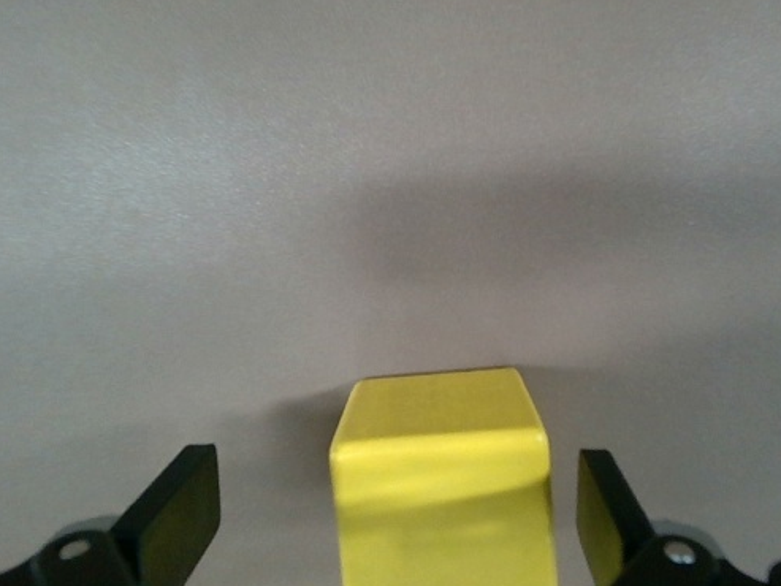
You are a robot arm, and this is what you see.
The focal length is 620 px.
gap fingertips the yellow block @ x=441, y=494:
31 mm.
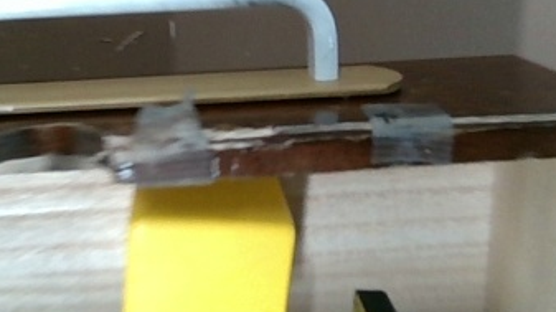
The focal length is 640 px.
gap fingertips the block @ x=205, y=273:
19 mm.
